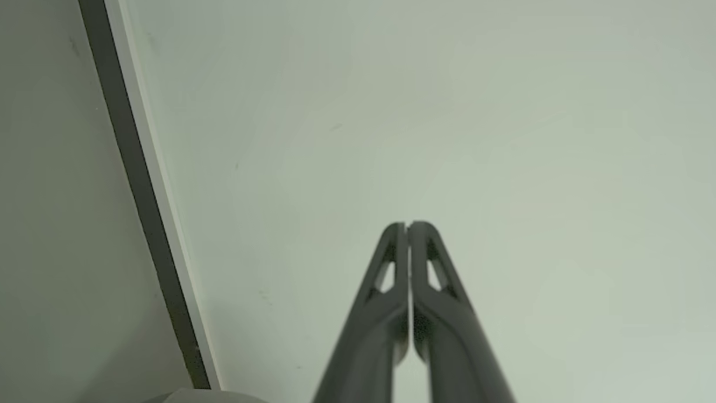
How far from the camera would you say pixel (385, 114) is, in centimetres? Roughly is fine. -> Close to 67 centimetres.
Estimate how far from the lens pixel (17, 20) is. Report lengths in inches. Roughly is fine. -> About 22 inches from the camera.
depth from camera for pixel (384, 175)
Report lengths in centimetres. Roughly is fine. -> Around 71 centimetres.
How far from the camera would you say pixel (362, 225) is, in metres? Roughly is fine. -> Depth: 0.76 metres.
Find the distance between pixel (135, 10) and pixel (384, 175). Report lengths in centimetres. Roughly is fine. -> Close to 45 centimetres.
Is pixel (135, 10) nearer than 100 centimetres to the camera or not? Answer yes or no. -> Yes.
